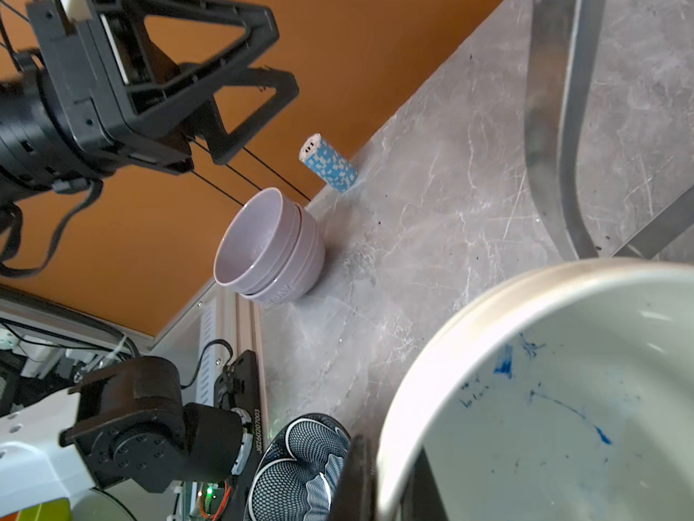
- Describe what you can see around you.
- A large white container with blue marks inside fills the lower right of the view, on a grey marbled surface. Beyond it are stacked pale purple bowls and a small blue-patterned shaker, near an orange backdrop. Black robotic parts and a white and black arm segment are visible on the left, along with some cables.
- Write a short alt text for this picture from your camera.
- A tilted view of a grey marbled surface with bowls, a small patterned shaker and a large white container, with robot parts at the left.
- How far off is pixel 36,104 from the blue-patterned cylinder at 328,160? Answer in a sentence.
- I get 30 centimeters.
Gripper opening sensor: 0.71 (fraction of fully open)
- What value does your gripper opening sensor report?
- 0.71 of fully open
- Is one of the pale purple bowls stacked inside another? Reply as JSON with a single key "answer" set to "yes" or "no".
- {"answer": "yes"}
